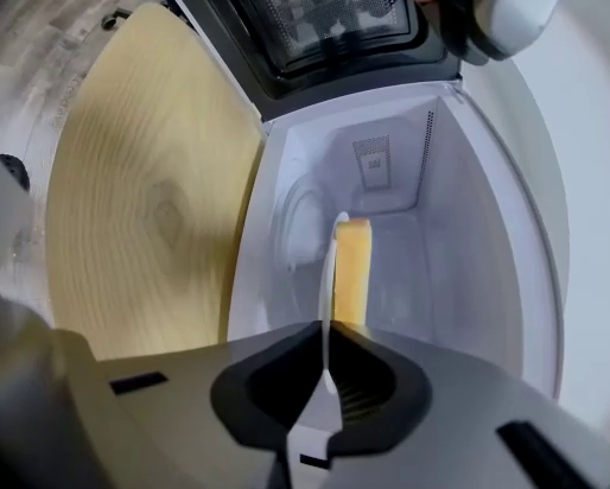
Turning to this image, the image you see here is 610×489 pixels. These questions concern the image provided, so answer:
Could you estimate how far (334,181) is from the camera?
0.311 meters

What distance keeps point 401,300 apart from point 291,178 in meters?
0.319

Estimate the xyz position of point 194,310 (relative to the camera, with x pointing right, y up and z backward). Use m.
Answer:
(-0.093, -0.055, -0.136)

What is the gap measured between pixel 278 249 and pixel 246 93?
0.627 feet

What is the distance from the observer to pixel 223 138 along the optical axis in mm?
164

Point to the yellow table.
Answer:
(147, 194)

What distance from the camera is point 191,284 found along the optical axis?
5.41 inches

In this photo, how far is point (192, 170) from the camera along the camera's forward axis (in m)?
0.138

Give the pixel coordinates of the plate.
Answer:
(330, 277)

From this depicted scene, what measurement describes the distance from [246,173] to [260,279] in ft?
0.408

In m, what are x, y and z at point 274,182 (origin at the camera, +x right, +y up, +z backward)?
(-0.032, 0.065, -0.180)

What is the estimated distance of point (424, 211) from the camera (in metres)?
0.326

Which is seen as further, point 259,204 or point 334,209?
point 334,209

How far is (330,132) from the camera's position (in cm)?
20.4

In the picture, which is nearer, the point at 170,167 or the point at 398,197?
the point at 170,167

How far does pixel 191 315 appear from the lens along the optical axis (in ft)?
0.440

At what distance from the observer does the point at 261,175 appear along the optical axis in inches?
7.59

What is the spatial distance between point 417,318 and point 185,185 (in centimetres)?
41.5

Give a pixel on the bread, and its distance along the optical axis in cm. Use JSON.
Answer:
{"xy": [354, 270], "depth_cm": 11.2}

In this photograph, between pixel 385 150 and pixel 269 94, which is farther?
pixel 385 150
